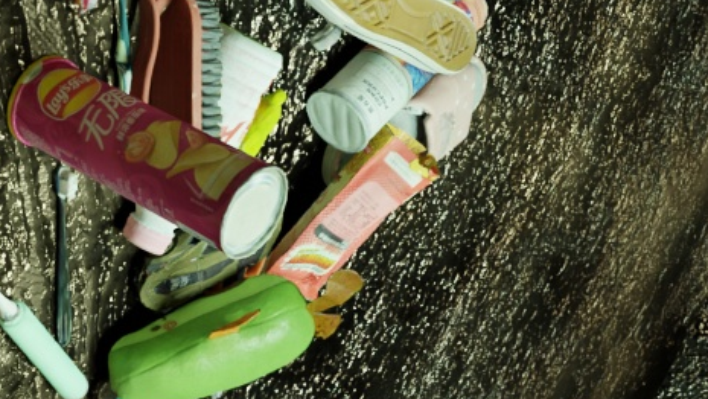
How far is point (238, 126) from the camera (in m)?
1.136
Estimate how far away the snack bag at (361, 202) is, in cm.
140.2
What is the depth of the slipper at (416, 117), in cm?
148.3
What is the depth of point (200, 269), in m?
1.232
